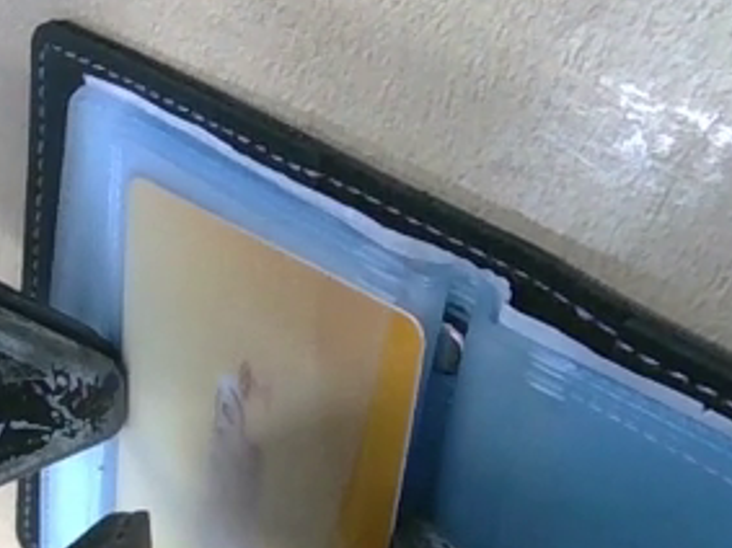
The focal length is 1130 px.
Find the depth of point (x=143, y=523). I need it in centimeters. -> about 13.8 cm
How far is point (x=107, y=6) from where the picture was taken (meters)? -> about 0.159 m
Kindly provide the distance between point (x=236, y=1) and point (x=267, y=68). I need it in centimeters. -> about 0.9 cm
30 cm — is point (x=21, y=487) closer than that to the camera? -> yep
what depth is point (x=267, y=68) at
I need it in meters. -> about 0.143 m
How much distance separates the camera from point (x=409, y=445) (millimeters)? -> about 139 mm
